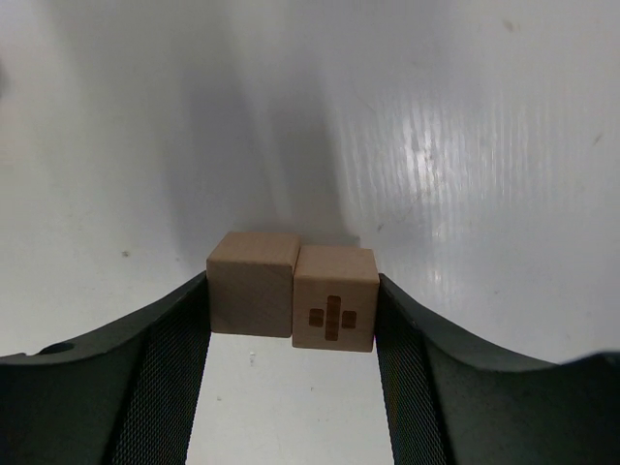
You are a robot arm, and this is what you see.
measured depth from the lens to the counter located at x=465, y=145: 152 mm
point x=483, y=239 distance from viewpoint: 166 mm
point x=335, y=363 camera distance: 188 mm
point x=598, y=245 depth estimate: 168 mm
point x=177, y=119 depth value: 148 mm
